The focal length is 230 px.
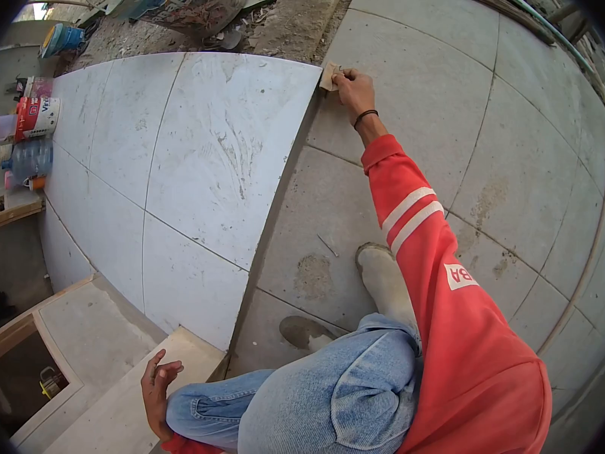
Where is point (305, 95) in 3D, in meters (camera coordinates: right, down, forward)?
(0.007, -0.270, 0.424)

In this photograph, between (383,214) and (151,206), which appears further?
(151,206)

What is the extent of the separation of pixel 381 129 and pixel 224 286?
0.532m

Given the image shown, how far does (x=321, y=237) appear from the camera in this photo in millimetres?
544

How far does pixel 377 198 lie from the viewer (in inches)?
13.76

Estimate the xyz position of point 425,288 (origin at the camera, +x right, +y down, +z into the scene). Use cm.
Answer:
(15.0, 7.4, 24.9)

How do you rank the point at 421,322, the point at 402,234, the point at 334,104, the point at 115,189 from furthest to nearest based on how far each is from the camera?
the point at 115,189, the point at 334,104, the point at 402,234, the point at 421,322

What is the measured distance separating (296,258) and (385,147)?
34.7 cm

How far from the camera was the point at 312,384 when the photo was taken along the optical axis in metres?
0.144

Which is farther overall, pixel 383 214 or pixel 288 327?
pixel 288 327

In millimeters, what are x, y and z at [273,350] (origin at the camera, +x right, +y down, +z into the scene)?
(-97, 403, 684)

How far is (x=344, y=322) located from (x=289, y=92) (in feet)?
1.914

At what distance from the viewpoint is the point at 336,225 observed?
20.83 inches

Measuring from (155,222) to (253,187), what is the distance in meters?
0.382

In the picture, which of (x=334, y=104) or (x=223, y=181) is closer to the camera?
(x=334, y=104)

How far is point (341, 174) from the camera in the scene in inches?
19.71

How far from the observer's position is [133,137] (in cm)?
57.6

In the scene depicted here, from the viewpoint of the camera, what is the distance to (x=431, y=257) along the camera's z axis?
264 millimetres

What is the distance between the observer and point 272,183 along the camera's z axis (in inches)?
19.13

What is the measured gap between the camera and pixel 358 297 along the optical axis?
1.841ft

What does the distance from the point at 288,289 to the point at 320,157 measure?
0.346 metres

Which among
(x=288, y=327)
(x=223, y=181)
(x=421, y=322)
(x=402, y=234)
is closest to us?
(x=421, y=322)

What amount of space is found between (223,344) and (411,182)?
712mm
